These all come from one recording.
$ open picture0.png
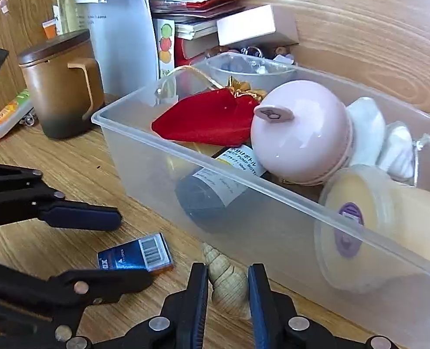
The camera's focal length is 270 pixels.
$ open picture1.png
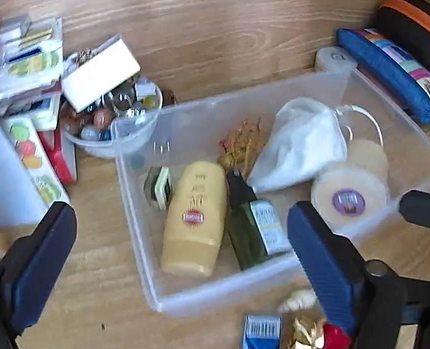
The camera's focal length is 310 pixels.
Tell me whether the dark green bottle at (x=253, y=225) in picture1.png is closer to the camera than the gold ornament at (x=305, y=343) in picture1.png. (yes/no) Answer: No.
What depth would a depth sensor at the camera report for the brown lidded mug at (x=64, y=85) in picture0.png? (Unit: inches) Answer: 9.5
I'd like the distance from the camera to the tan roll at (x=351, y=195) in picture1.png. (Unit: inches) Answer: 9.1
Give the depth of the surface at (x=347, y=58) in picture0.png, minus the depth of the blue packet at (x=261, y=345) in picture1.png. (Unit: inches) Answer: 3.1
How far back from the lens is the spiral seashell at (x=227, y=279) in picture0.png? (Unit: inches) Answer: 4.4
